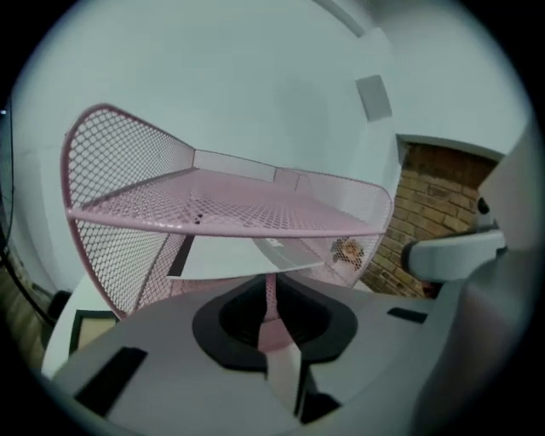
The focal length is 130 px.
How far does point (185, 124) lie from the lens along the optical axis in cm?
26.9

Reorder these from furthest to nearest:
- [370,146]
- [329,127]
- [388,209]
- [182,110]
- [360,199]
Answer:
[370,146], [329,127], [182,110], [360,199], [388,209]

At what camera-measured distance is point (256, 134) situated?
358 mm

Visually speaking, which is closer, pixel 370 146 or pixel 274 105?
pixel 274 105

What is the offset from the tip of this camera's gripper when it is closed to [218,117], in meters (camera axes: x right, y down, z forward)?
(-0.161, -0.338, 0.187)

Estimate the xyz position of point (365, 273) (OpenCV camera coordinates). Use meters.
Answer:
(0.588, 0.361, 0.662)

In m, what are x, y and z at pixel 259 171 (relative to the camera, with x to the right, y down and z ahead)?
(-0.036, -0.127, 0.350)

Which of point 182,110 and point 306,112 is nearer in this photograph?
point 182,110

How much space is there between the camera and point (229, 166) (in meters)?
0.317

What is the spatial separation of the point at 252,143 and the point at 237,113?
10.2cm

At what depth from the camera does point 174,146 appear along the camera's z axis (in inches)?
5.07

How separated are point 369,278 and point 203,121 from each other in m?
1.082

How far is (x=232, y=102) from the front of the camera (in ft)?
0.966

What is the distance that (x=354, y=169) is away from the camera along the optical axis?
22.83 inches

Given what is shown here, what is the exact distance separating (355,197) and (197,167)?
0.338 metres

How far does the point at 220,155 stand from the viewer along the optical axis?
0.299 m

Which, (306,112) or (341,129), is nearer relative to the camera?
(306,112)

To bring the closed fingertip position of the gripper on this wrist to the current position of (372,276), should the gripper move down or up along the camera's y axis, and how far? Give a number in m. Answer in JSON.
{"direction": "down", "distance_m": 0.310}

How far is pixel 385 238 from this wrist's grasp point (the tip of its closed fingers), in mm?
805

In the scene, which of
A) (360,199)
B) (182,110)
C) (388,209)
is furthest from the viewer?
(182,110)

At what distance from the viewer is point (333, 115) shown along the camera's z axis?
0.430 m

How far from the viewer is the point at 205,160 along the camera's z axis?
0.944 feet

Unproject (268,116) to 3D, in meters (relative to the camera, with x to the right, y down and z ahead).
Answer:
(-0.011, -0.320, 0.349)

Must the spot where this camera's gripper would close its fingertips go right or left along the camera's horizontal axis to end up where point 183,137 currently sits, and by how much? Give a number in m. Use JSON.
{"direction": "left", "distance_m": 0.253}

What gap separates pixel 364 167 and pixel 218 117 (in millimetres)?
683

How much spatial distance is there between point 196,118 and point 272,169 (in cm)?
26.8

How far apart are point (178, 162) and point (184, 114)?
242 mm
